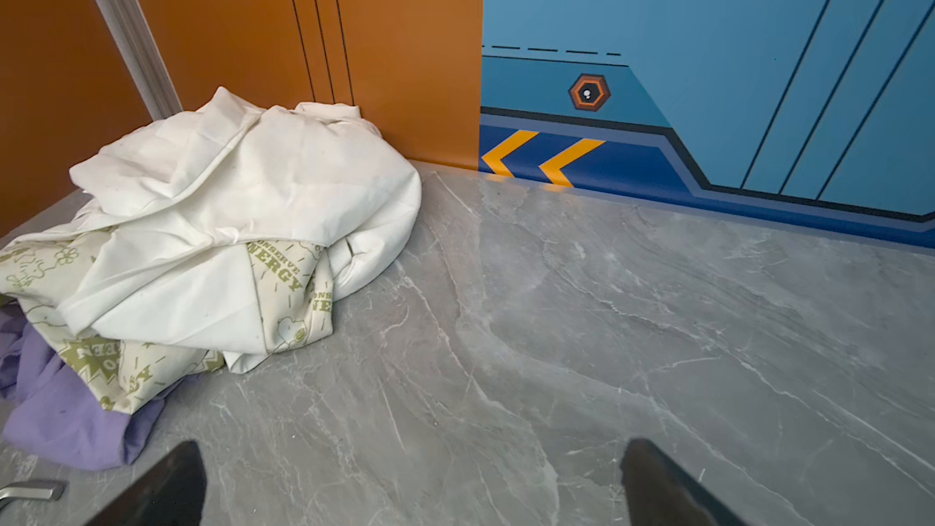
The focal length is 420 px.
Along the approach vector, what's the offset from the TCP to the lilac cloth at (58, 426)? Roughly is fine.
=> To be level with the lilac cloth, the gripper must still advance 164 millimetres.
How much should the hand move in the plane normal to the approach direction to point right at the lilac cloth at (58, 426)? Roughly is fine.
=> To center the lilac cloth at (58, 426) on the tool axis, the gripper moves 270 millimetres to the left and 192 millimetres down.
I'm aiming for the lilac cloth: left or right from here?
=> The side of the gripper that the lilac cloth is on is the left.
